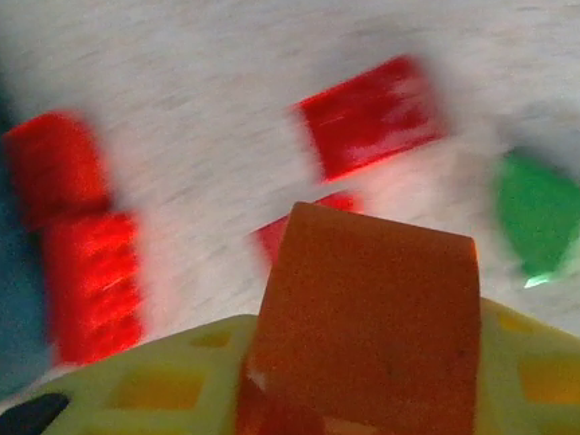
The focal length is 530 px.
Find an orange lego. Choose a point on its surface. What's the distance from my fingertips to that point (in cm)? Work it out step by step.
Where the fingertips would meet: pixel (352, 336), depth ≈ 9.3 cm
Orange lego: pixel (364, 289), depth ≈ 8.3 cm
Ahead = object depth - fingertip depth = 8.3 - 9.3 = -1.0 cm
Right of the fingertips ≈ 0.2 cm
Down from the fingertips ≈ -1.1 cm
Total distance = √(ahead² + right² + down²) = √((-1.0)² + 0.2² + (-1.1)²) = 1.5 cm
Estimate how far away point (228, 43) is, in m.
0.232
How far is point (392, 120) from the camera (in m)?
0.181
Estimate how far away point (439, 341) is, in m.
0.078
